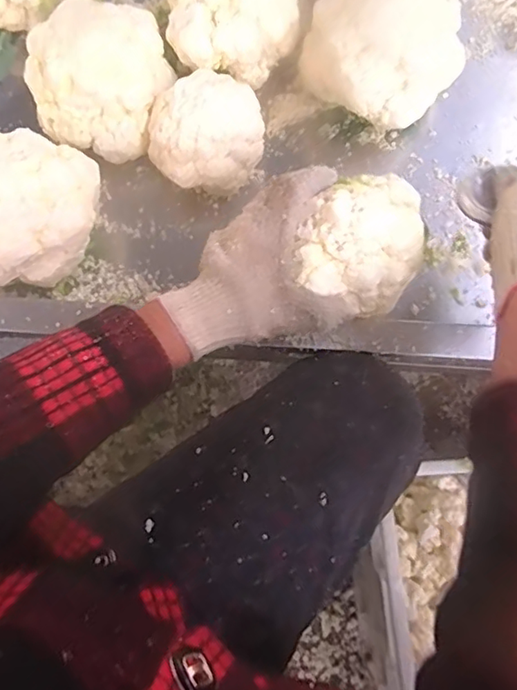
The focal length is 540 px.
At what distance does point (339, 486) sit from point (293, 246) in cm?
19.3

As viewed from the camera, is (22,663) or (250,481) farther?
(250,481)

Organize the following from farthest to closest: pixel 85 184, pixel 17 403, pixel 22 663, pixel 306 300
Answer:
pixel 85 184, pixel 306 300, pixel 17 403, pixel 22 663

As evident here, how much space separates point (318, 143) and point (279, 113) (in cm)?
5.7

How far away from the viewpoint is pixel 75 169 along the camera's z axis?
1.653ft

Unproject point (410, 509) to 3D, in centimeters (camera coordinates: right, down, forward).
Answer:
(19.9, 21.4, 73.4)

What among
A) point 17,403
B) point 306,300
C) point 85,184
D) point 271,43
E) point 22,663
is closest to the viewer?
point 22,663

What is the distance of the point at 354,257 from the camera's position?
1.386 feet

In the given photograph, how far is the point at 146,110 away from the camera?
54.9cm

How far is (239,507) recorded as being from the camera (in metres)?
0.433

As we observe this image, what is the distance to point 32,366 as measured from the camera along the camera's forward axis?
374mm

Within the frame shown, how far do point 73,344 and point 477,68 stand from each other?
582 millimetres

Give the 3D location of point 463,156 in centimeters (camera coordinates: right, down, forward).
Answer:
(23.7, -21.8, 61.5)

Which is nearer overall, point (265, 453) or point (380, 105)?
point (265, 453)

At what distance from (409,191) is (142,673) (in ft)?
1.258

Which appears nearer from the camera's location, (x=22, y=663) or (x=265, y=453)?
(x=22, y=663)

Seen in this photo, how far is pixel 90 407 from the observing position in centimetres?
38.1

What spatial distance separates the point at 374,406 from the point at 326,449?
0.168 ft

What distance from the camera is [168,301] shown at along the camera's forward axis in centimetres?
43.2

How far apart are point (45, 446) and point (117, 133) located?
0.344 m

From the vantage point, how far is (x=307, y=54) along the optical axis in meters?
0.557

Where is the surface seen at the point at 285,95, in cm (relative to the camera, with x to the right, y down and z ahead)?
(3.2, -29.6, 62.2)

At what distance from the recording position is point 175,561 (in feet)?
1.387
